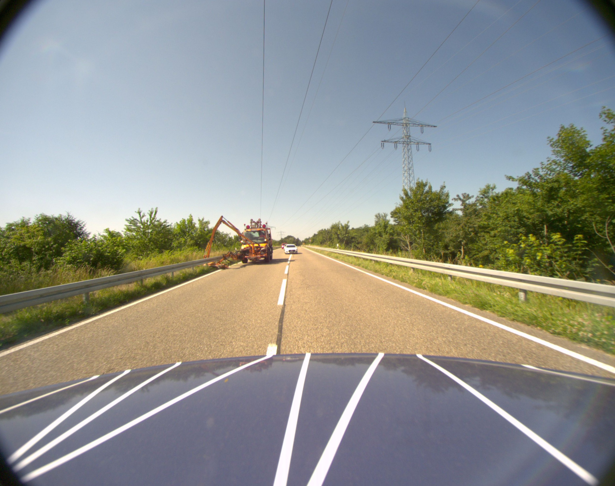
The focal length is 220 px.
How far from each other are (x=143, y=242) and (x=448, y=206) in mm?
28547

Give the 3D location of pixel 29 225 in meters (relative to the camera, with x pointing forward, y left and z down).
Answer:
(15.08, 19.49, -1.40)

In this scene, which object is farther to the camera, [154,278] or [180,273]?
[180,273]

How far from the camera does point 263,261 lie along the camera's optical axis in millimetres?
19912

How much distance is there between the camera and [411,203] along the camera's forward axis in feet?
69.3

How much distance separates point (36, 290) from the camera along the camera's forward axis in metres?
7.47

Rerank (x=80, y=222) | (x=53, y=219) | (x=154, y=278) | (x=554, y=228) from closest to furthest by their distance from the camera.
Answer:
1. (x=154, y=278)
2. (x=554, y=228)
3. (x=53, y=219)
4. (x=80, y=222)

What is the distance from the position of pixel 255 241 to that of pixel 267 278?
8.85 m

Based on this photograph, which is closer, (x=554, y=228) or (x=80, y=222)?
(x=554, y=228)

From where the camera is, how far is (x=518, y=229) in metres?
9.49

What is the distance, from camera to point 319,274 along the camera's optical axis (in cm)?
1102

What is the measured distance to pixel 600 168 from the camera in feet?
23.8

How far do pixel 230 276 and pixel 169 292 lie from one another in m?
3.74

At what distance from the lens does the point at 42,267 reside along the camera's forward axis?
14007 mm

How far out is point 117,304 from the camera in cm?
585

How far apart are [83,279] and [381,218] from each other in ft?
101

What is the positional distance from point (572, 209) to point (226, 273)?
15356 millimetres

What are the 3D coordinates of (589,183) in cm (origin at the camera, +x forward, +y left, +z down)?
(785, -1020, -226)

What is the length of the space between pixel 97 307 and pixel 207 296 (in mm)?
2620

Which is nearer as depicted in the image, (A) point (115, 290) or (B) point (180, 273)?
(A) point (115, 290)

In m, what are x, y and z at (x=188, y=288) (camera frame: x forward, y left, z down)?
(8.56, 4.75, 1.69)

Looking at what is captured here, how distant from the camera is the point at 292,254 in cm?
3072

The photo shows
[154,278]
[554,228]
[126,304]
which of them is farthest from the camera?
[554,228]
